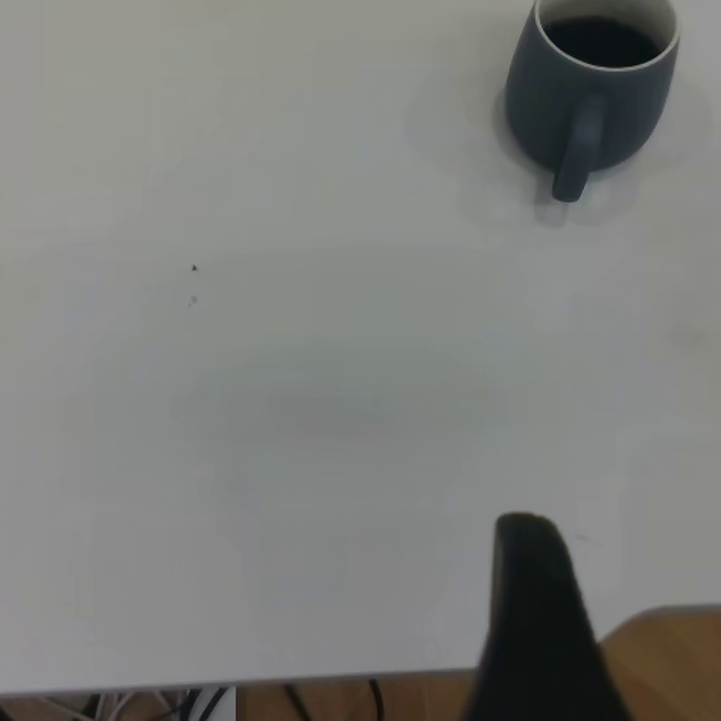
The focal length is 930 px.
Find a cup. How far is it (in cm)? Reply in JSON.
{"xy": [592, 67], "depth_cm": 49.6}
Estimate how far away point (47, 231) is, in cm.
56.3
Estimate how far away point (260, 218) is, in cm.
56.6
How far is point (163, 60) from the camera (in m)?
0.62
